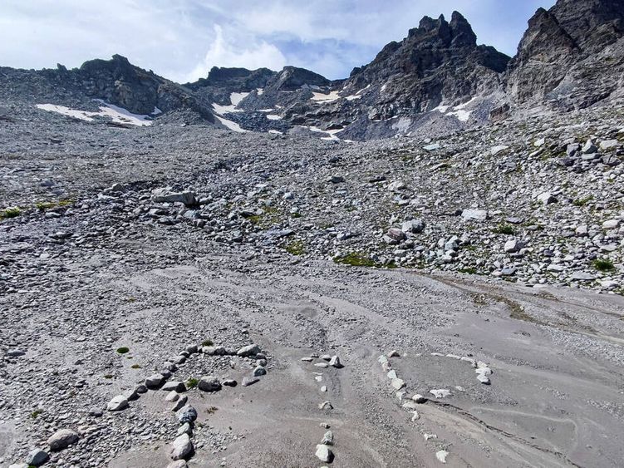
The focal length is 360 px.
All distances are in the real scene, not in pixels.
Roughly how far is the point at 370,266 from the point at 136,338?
473 inches

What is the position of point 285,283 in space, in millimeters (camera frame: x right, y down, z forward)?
(-1228, 2354, 17294)

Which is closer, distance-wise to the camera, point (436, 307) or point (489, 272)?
point (436, 307)

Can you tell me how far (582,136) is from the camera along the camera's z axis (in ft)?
89.8

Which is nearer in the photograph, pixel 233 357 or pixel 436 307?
pixel 233 357

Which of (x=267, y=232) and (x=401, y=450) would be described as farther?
(x=267, y=232)

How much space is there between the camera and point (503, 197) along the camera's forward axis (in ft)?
78.3

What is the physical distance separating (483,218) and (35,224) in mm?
26710

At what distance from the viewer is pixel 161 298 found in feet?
48.5

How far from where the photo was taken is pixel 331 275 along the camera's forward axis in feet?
60.5

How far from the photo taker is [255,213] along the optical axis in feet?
90.6

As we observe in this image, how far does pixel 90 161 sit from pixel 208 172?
13093mm

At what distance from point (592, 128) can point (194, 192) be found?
33.3 m

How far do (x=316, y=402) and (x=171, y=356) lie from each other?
436 cm

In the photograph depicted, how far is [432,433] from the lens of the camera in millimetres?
7671

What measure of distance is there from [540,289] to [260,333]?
12.3 metres

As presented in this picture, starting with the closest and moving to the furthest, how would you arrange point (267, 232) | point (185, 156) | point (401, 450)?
point (401, 450)
point (267, 232)
point (185, 156)

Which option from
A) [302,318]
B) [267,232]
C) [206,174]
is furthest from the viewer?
[206,174]

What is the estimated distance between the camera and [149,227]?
2424 cm

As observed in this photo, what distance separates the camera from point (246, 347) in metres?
10.9

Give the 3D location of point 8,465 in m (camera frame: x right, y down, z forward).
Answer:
(-5.28, 4.03, 6.62)

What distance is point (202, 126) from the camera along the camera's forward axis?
80042 millimetres

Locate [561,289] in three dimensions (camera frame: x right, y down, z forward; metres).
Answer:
(10.83, 2.41, 15.33)
